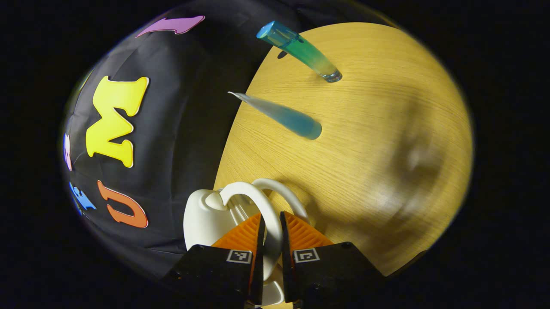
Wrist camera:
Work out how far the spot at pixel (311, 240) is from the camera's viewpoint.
About 8 cm from the camera.

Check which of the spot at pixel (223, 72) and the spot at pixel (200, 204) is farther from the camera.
I think the spot at pixel (223, 72).

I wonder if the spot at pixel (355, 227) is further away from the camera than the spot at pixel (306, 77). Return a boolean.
false

